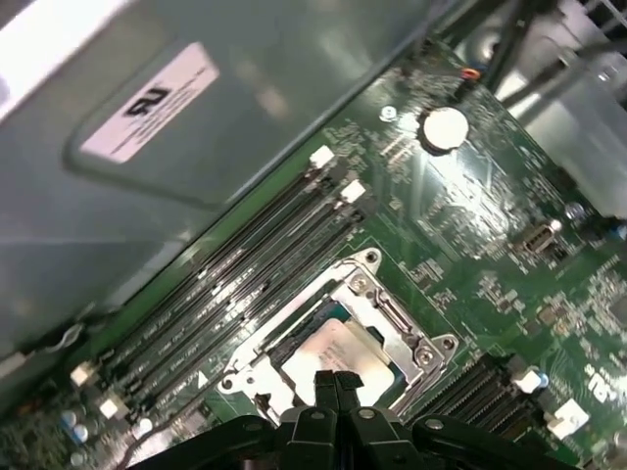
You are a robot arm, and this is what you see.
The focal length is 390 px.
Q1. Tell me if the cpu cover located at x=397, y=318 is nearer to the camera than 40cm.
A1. Yes.

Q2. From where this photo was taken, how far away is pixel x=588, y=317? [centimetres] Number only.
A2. 18.6

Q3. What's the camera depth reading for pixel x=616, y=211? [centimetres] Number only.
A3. 19.8

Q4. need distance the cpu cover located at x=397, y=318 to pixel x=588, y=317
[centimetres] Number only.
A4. 9.4

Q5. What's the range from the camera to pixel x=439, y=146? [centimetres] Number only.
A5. 18.1

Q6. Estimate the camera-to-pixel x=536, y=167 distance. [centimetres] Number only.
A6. 18.6

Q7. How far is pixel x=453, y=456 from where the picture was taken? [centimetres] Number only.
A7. 9.9

